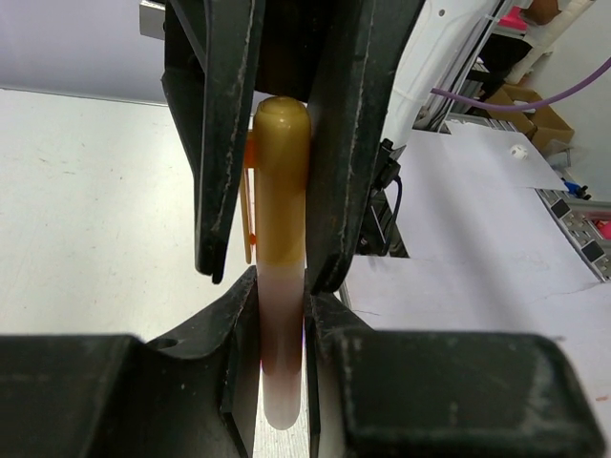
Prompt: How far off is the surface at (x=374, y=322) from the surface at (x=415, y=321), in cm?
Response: roughly 6.3 centimeters

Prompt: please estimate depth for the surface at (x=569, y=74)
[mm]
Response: It's about 2308 millimeters away.

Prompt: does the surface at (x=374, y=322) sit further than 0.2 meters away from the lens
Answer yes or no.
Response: yes

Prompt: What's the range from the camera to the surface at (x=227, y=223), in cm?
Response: It's about 7.3 centimeters away.

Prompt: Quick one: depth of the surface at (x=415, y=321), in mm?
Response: It's about 511 millimeters away.

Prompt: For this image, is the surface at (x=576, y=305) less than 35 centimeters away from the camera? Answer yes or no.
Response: no

